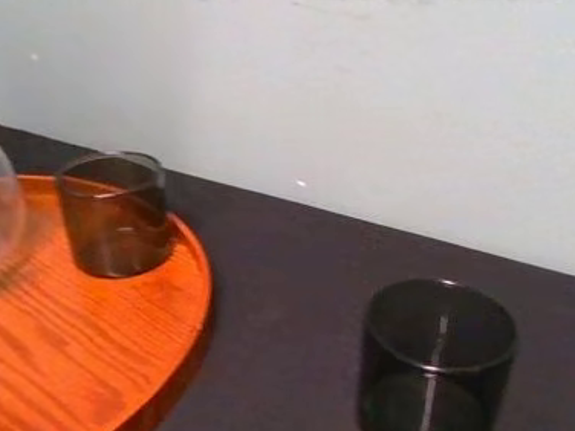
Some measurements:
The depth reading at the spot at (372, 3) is 41.2 cm.
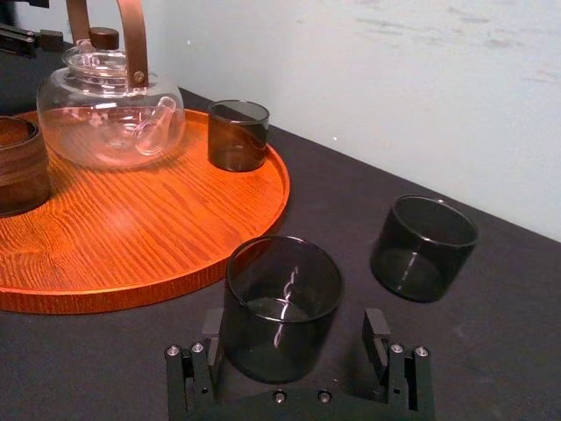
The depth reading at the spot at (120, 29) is 65.2 cm.
